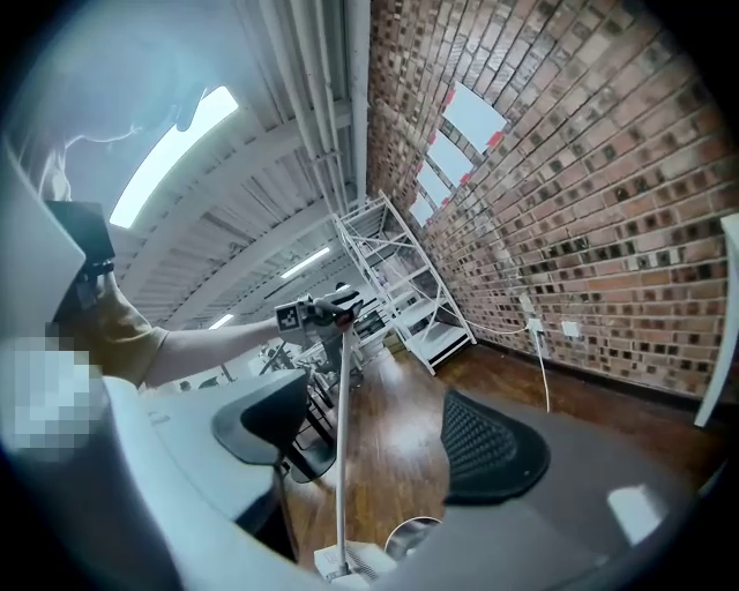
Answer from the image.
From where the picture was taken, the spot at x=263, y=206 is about 2.13 m away.
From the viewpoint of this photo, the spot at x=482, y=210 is 0.81 m away.
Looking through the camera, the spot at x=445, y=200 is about 1.03 m away.
